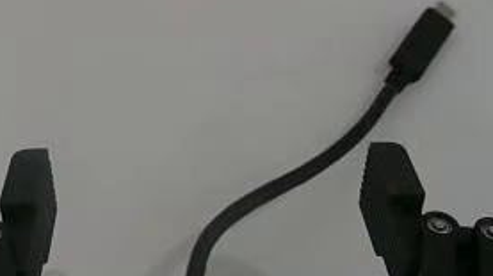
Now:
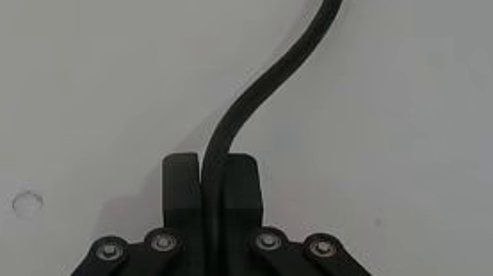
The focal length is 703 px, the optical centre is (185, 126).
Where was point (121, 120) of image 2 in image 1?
[129, 210]
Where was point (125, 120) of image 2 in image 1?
[132, 210]
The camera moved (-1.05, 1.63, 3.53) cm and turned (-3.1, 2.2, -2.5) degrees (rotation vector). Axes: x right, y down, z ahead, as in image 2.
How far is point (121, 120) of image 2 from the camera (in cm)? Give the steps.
Same point in image 1: (129, 210)
Lens distortion: small
Corrected for the turn = (129, 210) rotated by (3.1, -2.2, 2.5) degrees = (99, 169)
Disparity in y = 169 − 120 = 49 px
Pixels from centre = 169 − 126 = 43 px
Depth = (focal length × move down − pixels from centre × move ahead) / disparity = (703 × 1.63 − 43 × 3.53) / 49 = (1145.89 − 151.79) / 49 = 994.1 / 49 = 20.3 cm
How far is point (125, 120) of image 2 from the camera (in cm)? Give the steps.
Same point in image 1: (132, 210)
Lens distortion: small
Corrected for the turn = (132, 210) rotated by (3.1, -2.2, 2.5) degrees = (102, 169)
Disparity in y = 169 − 120 = 49 px
Pixels from centre = 169 − 126 = 43 px
Depth = (focal length × move down − pixels from centre × move ahead) / disparity = (703 × 1.63 − 43 × 3.53) / 49 = (1145.89 − 151.79) / 49 = 994.1 / 49 = 20.3 cm
